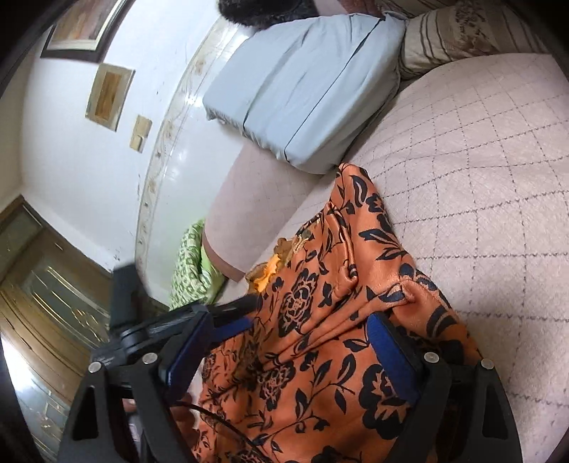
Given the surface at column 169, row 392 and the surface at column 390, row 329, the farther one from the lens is the surface at column 390, row 329.
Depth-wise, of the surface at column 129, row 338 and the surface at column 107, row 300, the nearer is the surface at column 129, row 338.
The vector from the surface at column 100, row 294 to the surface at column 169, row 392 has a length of 149 cm.
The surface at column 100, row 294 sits 100 cm from the camera.
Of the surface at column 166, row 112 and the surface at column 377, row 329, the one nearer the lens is the surface at column 377, row 329.
